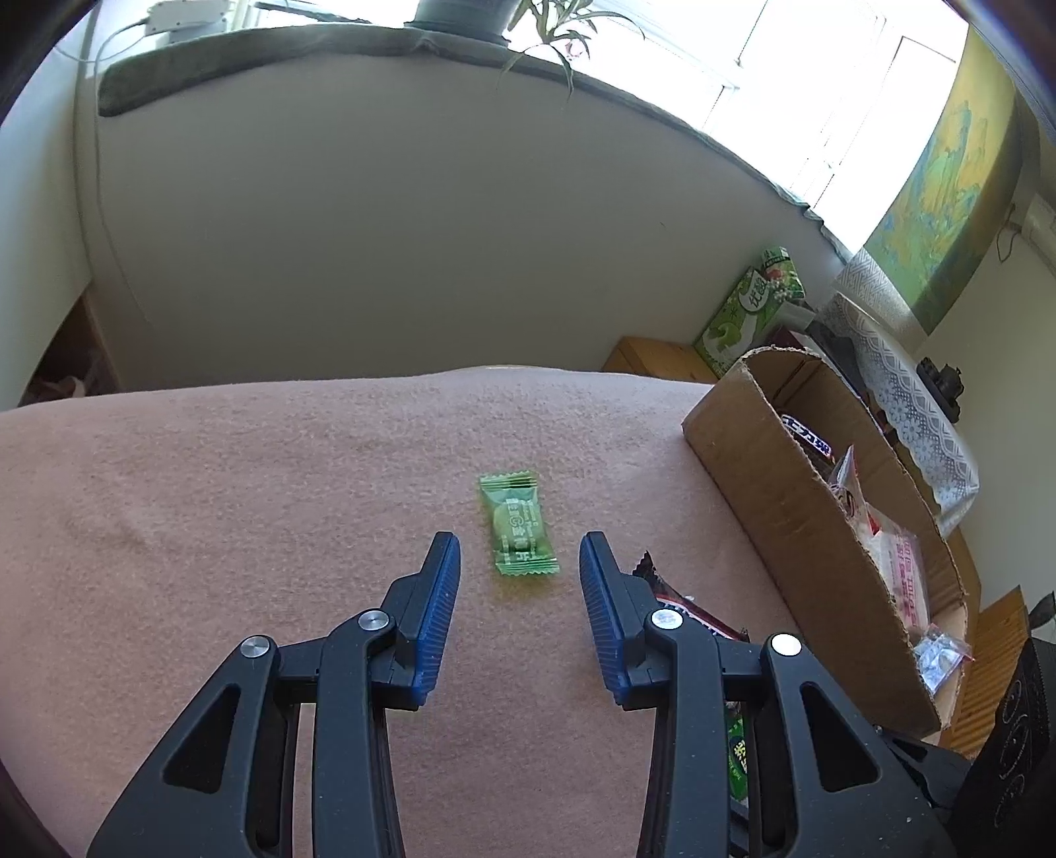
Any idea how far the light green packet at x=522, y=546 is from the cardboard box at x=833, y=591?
About 158mm.

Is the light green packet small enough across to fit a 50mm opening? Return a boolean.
True

